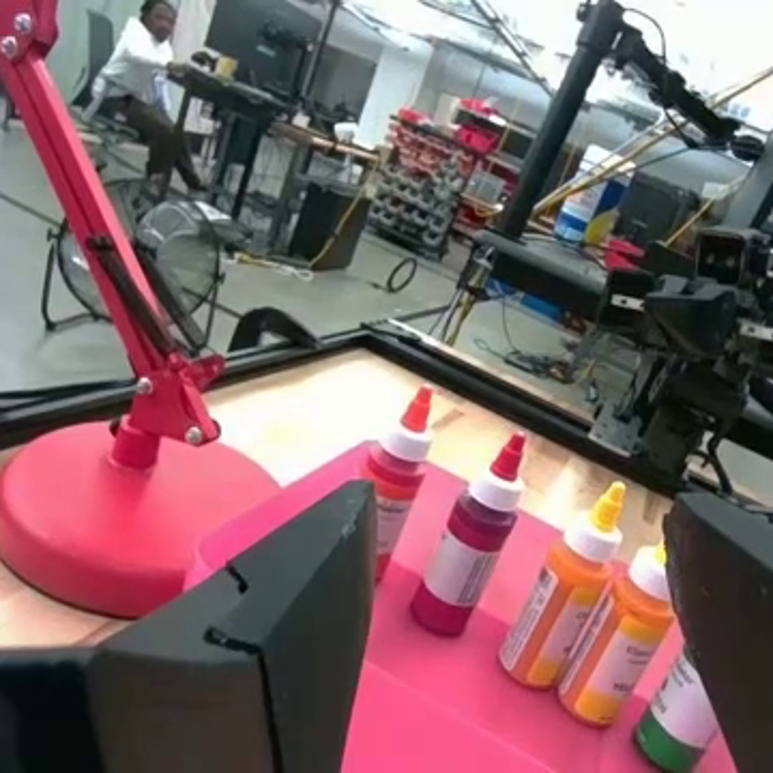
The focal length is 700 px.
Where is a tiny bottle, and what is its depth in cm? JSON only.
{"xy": [576, 572], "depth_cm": 36.3}
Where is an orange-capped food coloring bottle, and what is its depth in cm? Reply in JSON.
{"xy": [634, 615], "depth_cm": 35.3}
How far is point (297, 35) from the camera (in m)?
3.623
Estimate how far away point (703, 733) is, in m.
0.355
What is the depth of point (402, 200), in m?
4.197
